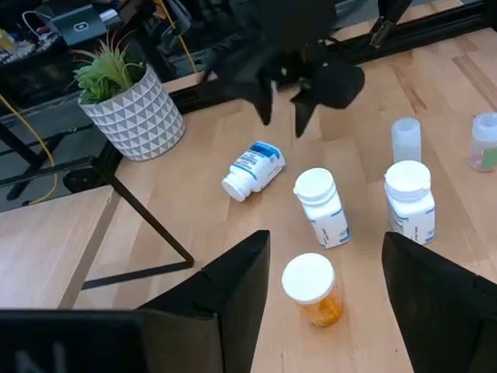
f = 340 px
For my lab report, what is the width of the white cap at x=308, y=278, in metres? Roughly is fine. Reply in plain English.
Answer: The true width of the white cap at x=308, y=278 is 0.05 metres.
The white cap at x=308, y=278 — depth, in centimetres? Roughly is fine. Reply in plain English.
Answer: The z-distance from the camera to the white cap at x=308, y=278 is 29 centimetres.
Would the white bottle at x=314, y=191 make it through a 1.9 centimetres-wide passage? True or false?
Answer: False.
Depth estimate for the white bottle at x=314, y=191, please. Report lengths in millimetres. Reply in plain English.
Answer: Along the camera's viewing axis, the white bottle at x=314, y=191 is 327 millimetres out.
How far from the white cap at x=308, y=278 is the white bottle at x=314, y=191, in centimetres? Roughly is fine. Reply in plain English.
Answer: The real-world distance between the white bottle at x=314, y=191 and the white cap at x=308, y=278 is approximately 8 centimetres.
